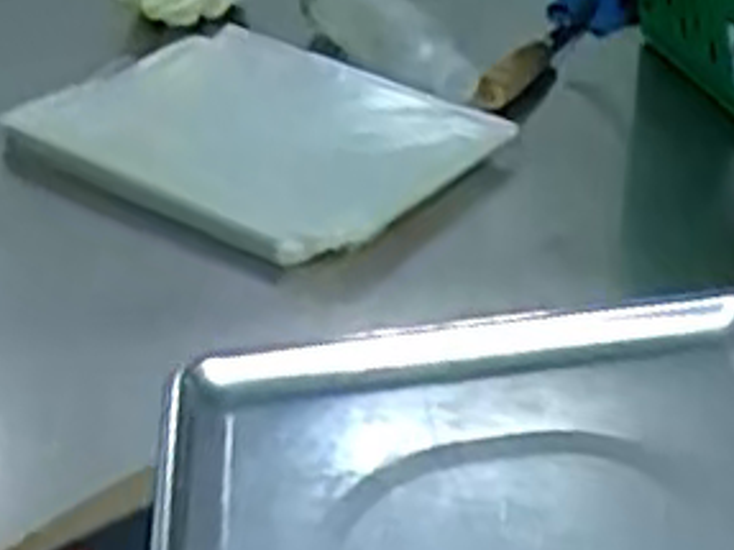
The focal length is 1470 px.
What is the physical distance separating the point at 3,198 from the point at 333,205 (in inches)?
20.94

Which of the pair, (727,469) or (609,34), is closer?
(727,469)

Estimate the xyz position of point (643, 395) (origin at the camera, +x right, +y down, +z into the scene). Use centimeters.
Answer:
(10.1, 4.4, 53.1)

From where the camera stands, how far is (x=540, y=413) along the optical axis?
53.3 centimetres

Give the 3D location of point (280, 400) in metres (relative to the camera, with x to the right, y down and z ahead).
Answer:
(-0.031, 0.045, 0.541)

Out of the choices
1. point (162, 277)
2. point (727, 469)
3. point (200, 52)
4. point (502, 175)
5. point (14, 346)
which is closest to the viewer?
point (727, 469)

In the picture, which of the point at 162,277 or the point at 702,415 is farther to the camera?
the point at 162,277

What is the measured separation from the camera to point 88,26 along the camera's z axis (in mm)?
1068

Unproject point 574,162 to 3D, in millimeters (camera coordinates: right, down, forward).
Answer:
(143, -78, 1006)

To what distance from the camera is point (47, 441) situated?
1.347 metres

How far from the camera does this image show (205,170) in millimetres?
843

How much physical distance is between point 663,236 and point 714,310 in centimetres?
45.5

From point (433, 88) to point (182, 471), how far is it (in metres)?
0.424

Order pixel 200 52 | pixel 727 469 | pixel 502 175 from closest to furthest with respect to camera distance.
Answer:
pixel 727 469 < pixel 502 175 < pixel 200 52

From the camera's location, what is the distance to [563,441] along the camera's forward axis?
522mm

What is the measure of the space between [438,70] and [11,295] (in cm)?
54.7

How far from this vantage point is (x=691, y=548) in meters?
0.481

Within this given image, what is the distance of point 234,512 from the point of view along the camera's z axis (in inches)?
19.84

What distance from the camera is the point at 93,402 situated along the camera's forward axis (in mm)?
1310

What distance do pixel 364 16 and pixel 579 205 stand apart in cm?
20.8

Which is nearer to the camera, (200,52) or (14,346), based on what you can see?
(200,52)

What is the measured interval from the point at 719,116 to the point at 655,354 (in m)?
0.396

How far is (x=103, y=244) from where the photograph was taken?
1.223 m
